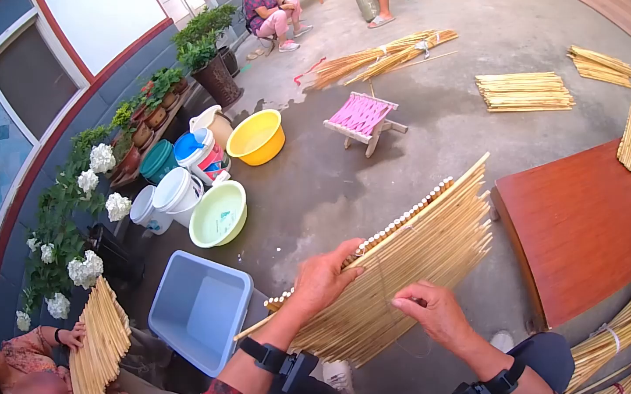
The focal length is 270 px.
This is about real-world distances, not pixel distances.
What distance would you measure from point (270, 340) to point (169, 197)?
4.059 feet

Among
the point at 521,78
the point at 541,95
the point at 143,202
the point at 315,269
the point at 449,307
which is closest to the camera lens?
the point at 449,307

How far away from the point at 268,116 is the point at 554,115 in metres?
1.476

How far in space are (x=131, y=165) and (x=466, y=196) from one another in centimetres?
197.8

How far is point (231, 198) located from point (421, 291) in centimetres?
120.4

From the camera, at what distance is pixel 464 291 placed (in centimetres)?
71.1

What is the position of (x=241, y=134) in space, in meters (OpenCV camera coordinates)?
(-0.427, -0.351, 1.479)

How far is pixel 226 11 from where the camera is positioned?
2.090m

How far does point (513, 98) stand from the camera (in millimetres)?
953

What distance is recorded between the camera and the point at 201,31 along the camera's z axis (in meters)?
2.072

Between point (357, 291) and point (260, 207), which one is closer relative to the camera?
point (357, 291)

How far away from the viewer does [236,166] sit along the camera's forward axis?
1595 millimetres

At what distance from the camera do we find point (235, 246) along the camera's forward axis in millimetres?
1231

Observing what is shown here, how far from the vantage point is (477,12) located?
1485mm

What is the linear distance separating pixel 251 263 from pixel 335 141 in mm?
701

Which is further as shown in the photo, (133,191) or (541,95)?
(133,191)

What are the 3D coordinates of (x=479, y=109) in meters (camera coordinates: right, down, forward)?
(0.760, -0.410, 1.043)

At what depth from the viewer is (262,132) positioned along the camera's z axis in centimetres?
140.5

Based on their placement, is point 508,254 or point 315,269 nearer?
point 315,269

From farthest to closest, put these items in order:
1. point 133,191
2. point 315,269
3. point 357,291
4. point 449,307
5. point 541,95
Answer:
point 133,191 → point 541,95 → point 357,291 → point 315,269 → point 449,307

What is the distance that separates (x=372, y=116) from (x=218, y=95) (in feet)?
5.264

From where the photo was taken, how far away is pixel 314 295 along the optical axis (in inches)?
13.98

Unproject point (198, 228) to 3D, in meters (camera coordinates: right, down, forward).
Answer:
(-0.624, 0.168, 1.331)
